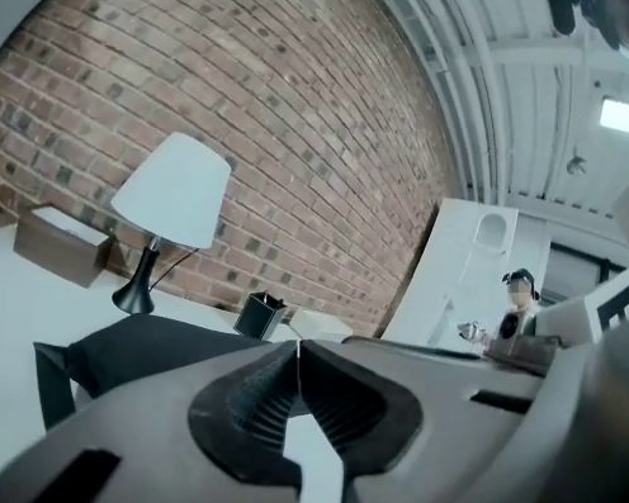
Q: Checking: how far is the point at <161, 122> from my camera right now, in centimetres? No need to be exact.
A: The depth is 32 centimetres.
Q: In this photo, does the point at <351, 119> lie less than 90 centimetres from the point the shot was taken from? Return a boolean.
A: True
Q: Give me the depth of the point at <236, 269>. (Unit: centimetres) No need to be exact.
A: Roughly 56 centimetres from the viewpoint.
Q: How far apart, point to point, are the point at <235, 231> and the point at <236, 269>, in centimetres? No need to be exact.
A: The distance is about 12 centimetres.
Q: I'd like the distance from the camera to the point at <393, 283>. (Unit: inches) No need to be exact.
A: Estimated at 50 inches.
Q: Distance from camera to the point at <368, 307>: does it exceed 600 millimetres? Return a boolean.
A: True
